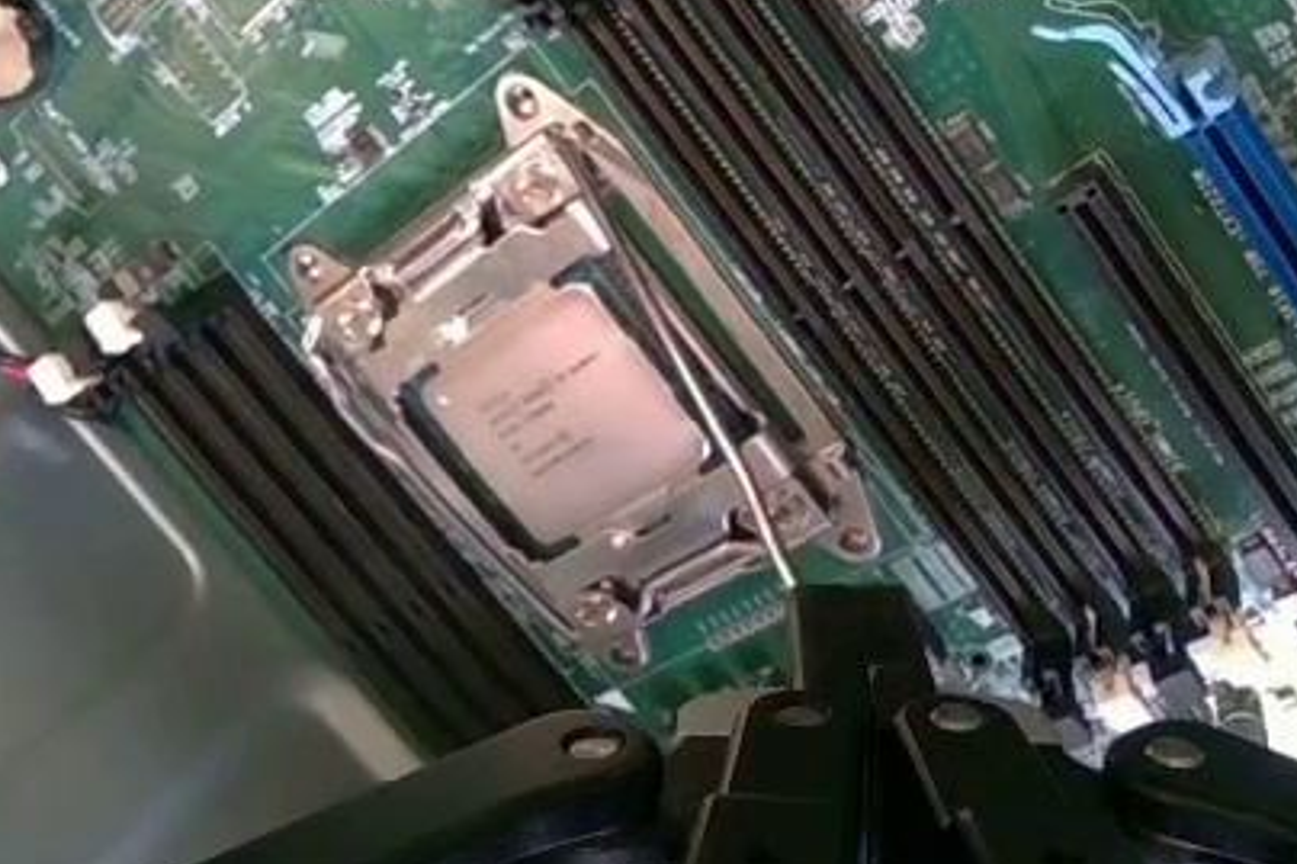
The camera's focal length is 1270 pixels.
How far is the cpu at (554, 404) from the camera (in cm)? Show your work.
Real size ≈ 4.0 cm
Endpoints: (493, 325), (632, 505)
Size in pixels = √((632 − 493)² + (505 − 325)²) = 227 px
Distance from the camera = focal length × real size ÷ size in pixels = 1270 × 4.0 ÷ 227 = 22.4 cm
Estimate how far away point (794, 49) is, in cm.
19.3
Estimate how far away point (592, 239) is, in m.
0.207
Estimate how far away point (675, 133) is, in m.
0.198
